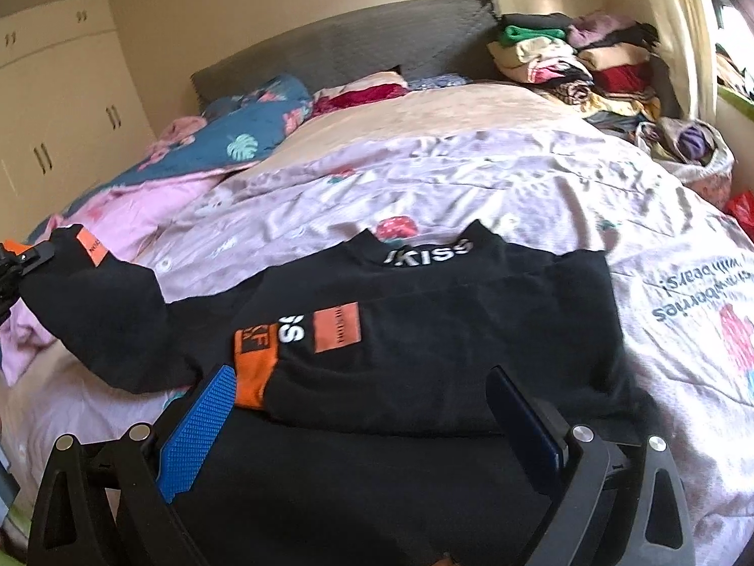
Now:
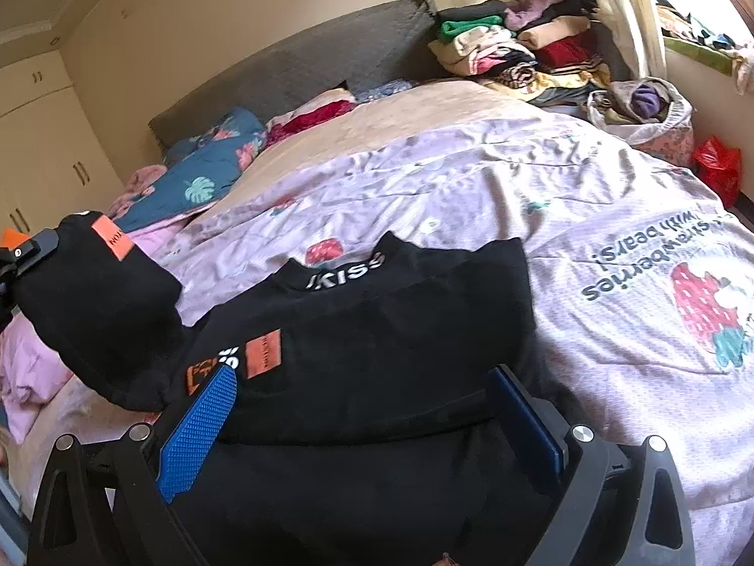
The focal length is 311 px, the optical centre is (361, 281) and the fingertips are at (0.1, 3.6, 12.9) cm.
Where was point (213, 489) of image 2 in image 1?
[271, 481]
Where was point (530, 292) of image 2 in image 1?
[615, 304]
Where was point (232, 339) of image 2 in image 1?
[295, 306]
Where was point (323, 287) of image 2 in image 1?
[405, 264]
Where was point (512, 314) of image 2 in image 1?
[605, 322]
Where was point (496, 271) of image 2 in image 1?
[587, 278]
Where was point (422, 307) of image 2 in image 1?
[517, 302]
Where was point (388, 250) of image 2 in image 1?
[476, 239]
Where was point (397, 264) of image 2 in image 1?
[485, 254]
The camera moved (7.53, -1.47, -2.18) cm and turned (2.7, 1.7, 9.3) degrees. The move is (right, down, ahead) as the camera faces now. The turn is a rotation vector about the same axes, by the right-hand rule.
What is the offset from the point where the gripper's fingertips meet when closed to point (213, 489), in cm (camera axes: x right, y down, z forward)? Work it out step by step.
In image 1: (271, 481)
Lens distortion: too large to triangulate
Depth by eye ≈ 18.3 cm
Right of the camera ≈ -11.6 cm
Down from the camera ≈ 16.4 cm
Offset = (right, down, depth) − fingertips = (-11.6, 16.4, 18.3) − (0.1, 3.6, 12.9) = (-11.7, 12.8, 5.4) cm
If I closed now, would that point be between the fingertips? no
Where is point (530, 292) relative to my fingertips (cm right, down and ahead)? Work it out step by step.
In image 1: (615, 304)
Lens distortion: too large to triangulate
Depth by eye ≈ 22.6 cm
Right of the camera ≈ 13.8 cm
Down from the camera ≈ 1.0 cm
Offset = (right, down, depth) − fingertips = (13.8, 1.0, 22.6) − (0.1, 3.6, 12.9) = (13.7, -2.6, 9.7) cm
If I closed now, would that point be between the fingertips? no
